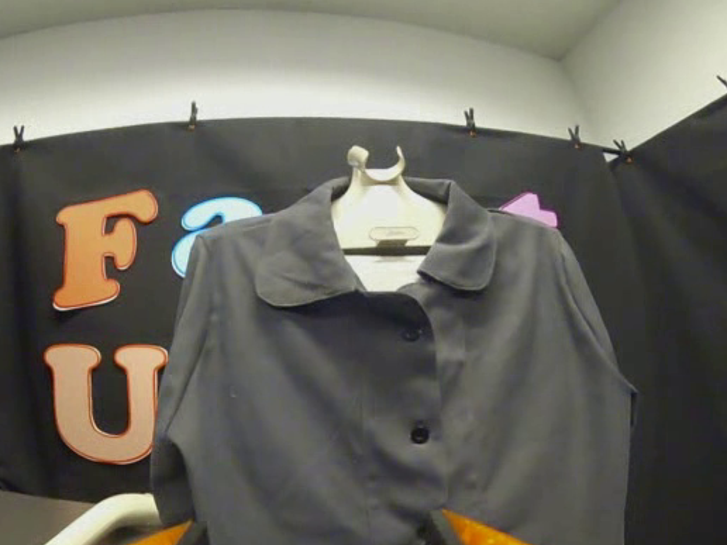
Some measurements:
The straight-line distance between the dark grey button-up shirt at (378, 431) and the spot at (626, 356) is 1.129 m.
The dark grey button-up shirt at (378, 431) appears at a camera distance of 0.354 m.
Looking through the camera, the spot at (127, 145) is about 1.129 m away.
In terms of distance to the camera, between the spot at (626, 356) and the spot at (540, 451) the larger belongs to the spot at (626, 356).
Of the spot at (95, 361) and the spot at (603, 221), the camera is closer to the spot at (95, 361).
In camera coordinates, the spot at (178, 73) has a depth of 1.384 m.
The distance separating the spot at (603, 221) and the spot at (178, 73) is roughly 1.543 m.
